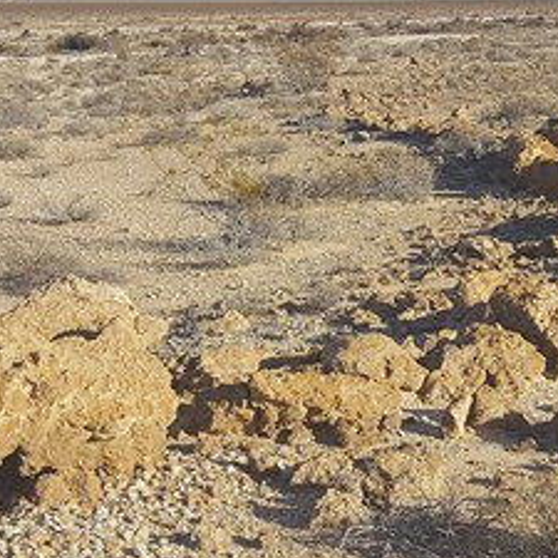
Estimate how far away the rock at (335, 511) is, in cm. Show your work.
Edge pixels: (308, 512), (371, 512)
Real size ≈ 32.5 cm
Apparent size = 371 - 308 = 63 px
Focal length ≈ 1250 px
Depth = focal length × real size / apparent size = 1250 × 32.5 / 63 = 644.8 cm
